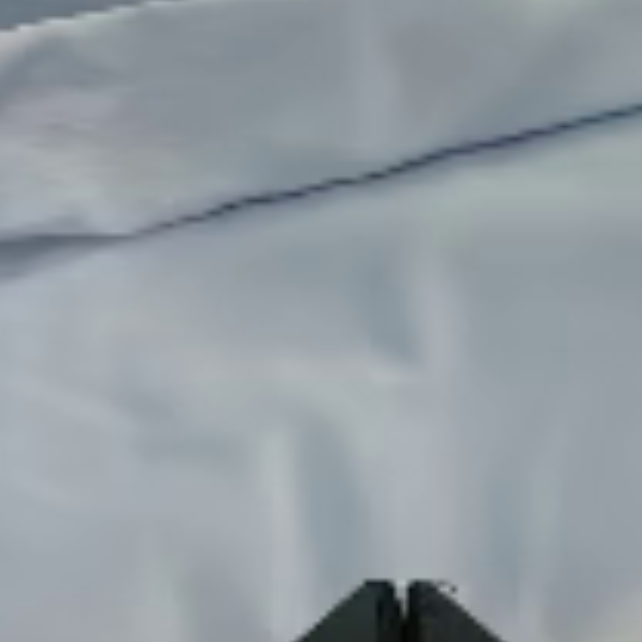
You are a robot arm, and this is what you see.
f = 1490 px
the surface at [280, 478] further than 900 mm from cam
no
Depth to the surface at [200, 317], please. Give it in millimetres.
348
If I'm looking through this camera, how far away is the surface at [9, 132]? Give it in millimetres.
318
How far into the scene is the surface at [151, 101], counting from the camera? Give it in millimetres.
344
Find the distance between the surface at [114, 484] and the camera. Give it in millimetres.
329
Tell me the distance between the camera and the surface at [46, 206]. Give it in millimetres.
323
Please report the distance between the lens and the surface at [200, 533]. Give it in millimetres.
343
